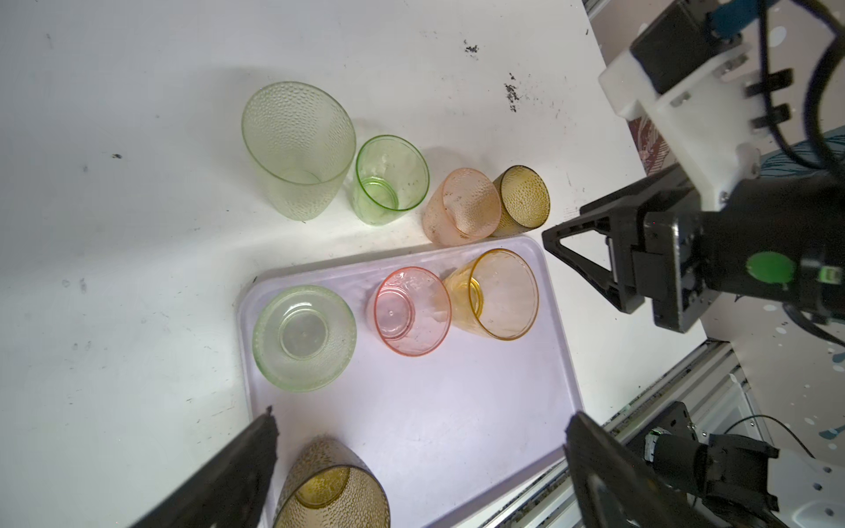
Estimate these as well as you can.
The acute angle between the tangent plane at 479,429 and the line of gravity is 90°.
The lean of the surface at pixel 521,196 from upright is 88°.
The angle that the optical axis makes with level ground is 65°.
